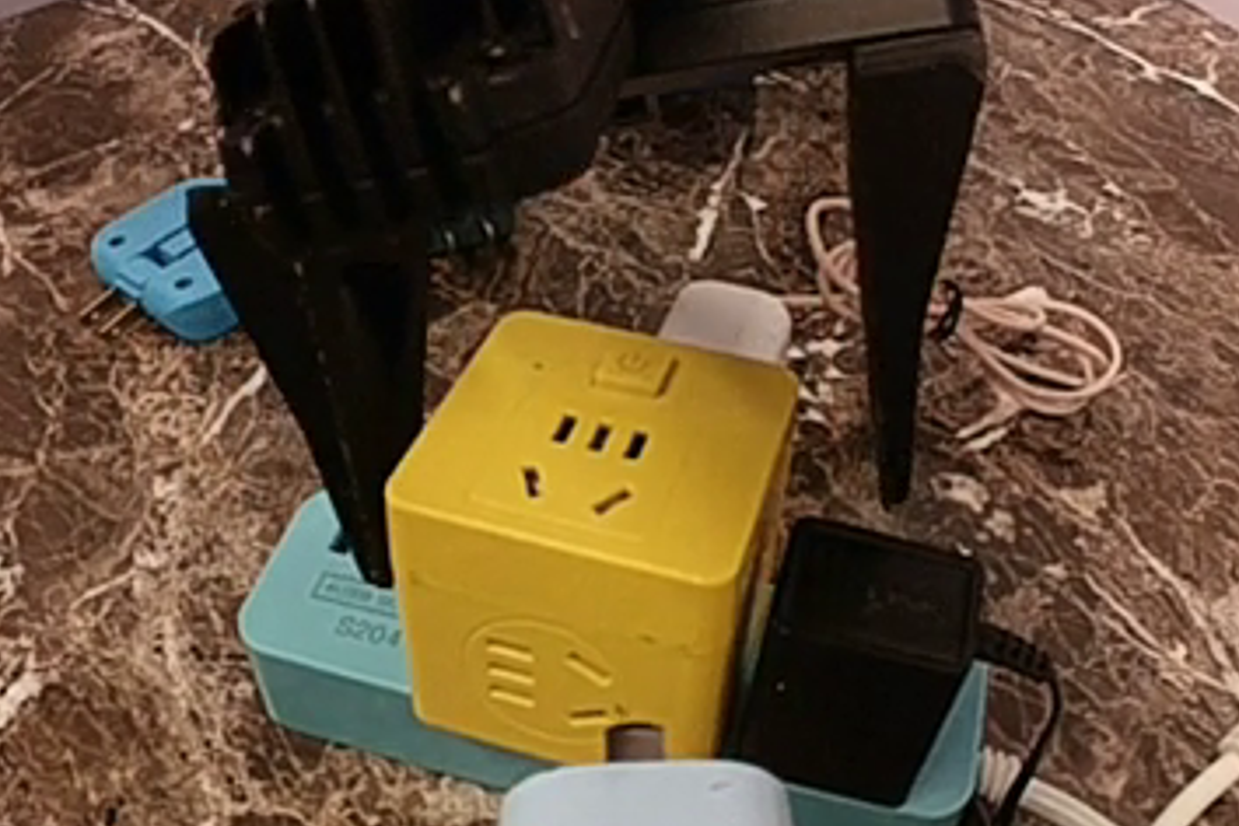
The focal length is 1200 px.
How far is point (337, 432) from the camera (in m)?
0.199
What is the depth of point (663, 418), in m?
0.207
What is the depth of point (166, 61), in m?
0.482
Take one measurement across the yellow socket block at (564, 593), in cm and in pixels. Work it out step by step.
Physical size: about 7.9 cm
Edge pixels: (528, 755), (622, 335)
Apparent size = sqrt((622 - 528)^2 + (755 - 335)^2) = 430 px
